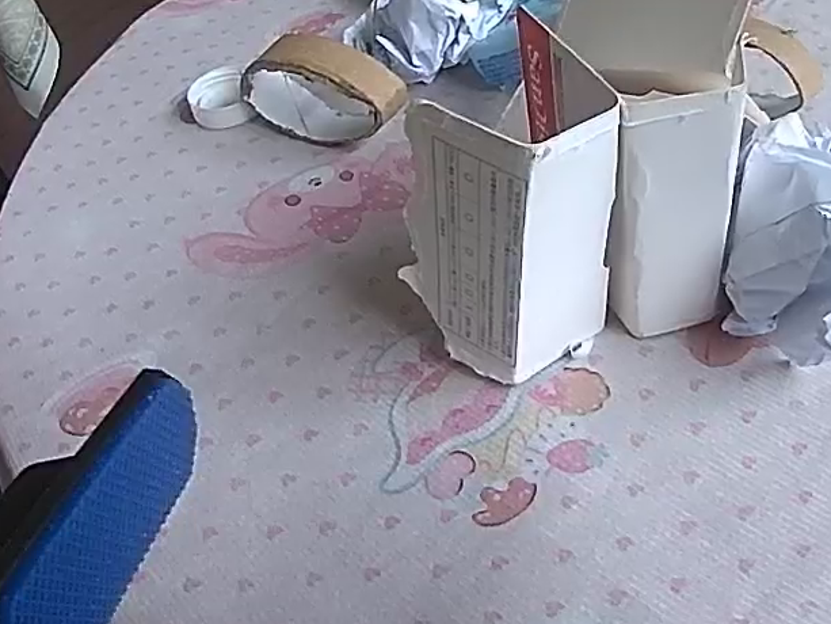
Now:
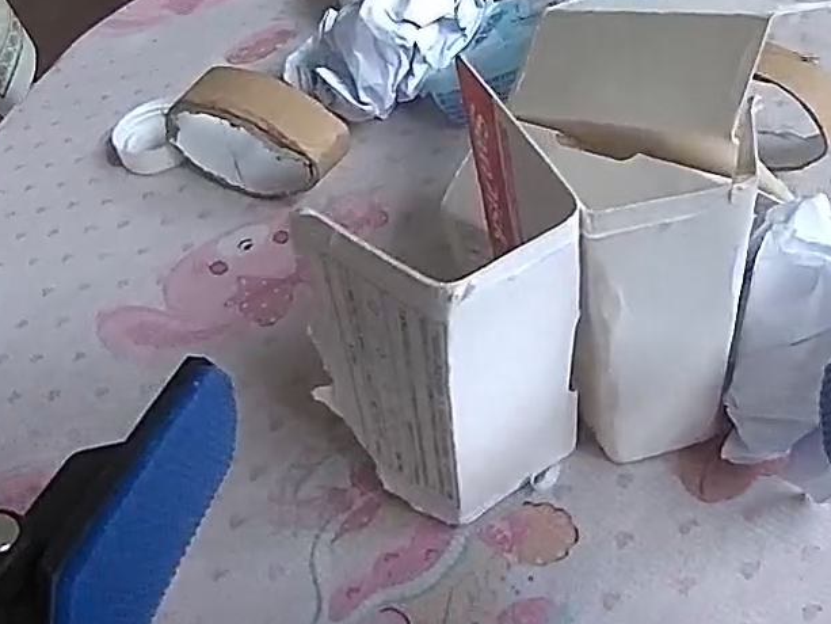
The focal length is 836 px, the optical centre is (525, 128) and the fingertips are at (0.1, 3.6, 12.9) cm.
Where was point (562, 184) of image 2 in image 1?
[604, 86]
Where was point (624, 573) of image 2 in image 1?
[647, 419]
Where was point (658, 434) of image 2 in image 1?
[671, 312]
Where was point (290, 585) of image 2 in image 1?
[372, 438]
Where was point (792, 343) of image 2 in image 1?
[774, 223]
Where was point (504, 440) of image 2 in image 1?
[552, 310]
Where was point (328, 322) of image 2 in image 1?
[425, 201]
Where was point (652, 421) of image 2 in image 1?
[667, 300]
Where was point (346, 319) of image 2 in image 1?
[442, 194]
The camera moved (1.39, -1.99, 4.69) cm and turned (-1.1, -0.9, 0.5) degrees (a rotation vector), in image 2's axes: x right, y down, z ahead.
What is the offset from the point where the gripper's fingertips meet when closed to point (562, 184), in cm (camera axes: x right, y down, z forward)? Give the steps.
In image 1: (604, 86)
Lens distortion: small
Without the rotation = (604, 86) rotated by (1.1, 0.9, -0.5) degrees = (617, 69)
Parallax in y = 69 - 184 = -115 px
Pixels from centre = 69 - 128 = -59 px
Depth = (focal length * move down - pixels from centre * move ahead) / parallax = (836 * (-1.99) - (-59) * 4.69) / (-115) = (-1663.64 - (-276.71)) / (-115) = -1386.93 / (-115) = 12.1 cm
Right of the camera = (x - centre x) * depth / focal length = (562 - 525) * 12.1 / 836 = 0.5 cm
Down from the camera = (y - centre y) * depth / focal length = (184 - 128) * 12.1 / 836 = 0.8 cm
Offset = (right, down, depth) - fingertips = (0.5, 0.8, 12.1) - (0.1, 3.6, 12.9) = (0.4, -2.8, -0.8) cm
Between the fingers? no
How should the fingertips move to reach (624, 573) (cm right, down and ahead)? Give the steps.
In image 1: (647, 419)
Lens distortion: too large to triangulate
Depth by eye: about 14.3 cm
Right of the camera: about 1.9 cm
Down from the camera: about 8.5 cm
Offset = (right, down, depth) - fingertips = (1.9, 8.5, 14.3) - (0.1, 3.6, 12.9) = (1.8, 4.9, 1.4) cm
Between the fingers? no
